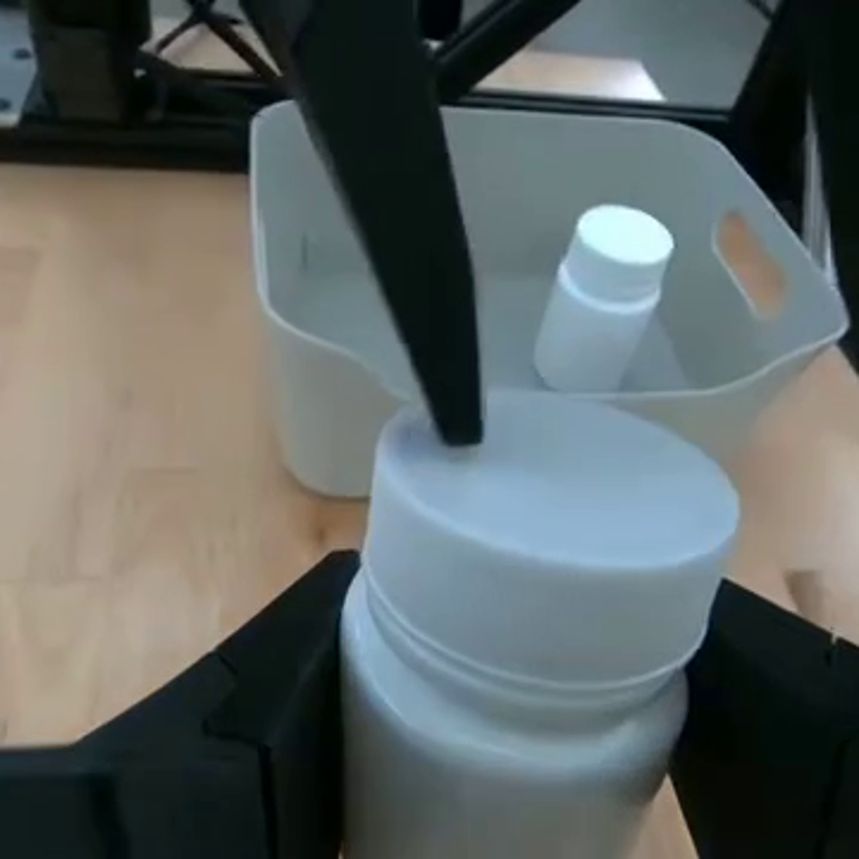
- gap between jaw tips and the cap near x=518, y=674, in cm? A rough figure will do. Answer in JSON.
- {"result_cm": 5}
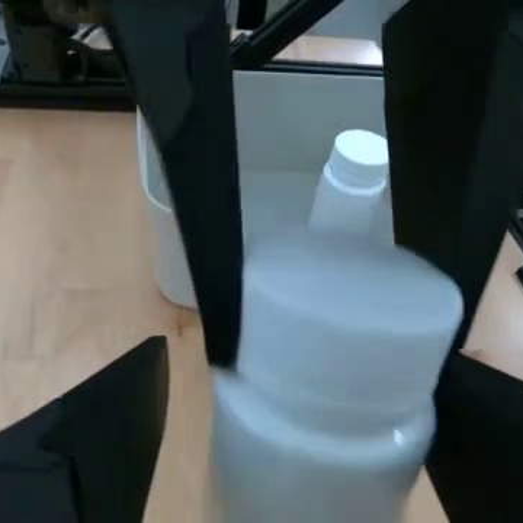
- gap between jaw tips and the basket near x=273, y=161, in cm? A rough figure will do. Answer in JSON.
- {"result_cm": 26}
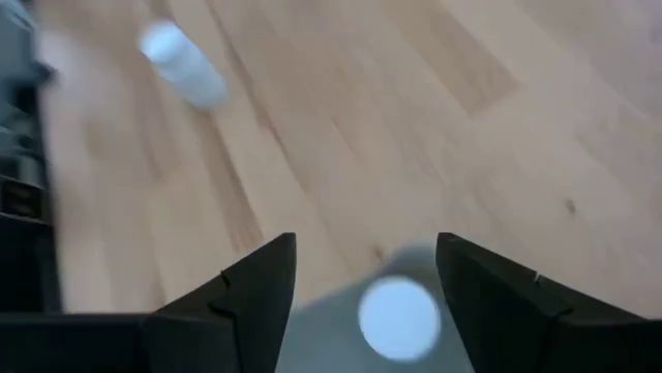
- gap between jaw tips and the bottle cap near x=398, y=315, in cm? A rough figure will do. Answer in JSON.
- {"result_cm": 6}
